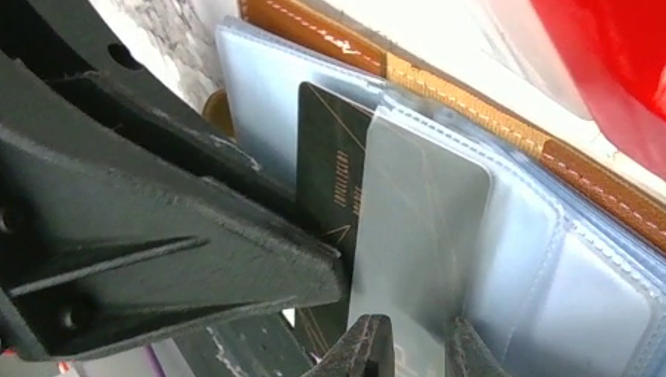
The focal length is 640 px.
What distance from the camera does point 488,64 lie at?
12.8 centimetres

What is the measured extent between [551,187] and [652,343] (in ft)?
0.110

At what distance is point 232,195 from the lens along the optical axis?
0.162 metres

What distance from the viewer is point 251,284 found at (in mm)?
164

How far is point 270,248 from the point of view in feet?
0.517

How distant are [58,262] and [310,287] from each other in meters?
0.062

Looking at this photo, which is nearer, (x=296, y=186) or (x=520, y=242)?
(x=520, y=242)

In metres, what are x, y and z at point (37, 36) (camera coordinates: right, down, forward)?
(-0.071, -0.037, 0.174)

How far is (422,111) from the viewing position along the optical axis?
0.138 meters

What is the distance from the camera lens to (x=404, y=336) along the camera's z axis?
0.526 ft

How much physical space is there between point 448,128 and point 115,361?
0.489m

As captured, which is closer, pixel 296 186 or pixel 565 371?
pixel 565 371

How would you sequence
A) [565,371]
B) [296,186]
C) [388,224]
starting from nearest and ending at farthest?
[565,371] → [388,224] → [296,186]

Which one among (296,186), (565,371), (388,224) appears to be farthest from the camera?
(296,186)

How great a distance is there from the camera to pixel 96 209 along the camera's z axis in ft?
0.533

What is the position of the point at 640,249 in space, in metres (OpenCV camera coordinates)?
(0.052, 0.010, 0.101)

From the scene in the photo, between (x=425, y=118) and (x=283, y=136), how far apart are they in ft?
0.174

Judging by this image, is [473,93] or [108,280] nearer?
[473,93]

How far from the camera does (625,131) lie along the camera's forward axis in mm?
60

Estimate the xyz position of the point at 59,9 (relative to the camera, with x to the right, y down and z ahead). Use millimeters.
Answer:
(-67, -44, 177)

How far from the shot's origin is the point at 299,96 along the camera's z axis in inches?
6.33

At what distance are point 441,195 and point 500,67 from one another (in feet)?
0.096

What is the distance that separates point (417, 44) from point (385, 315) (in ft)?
0.209
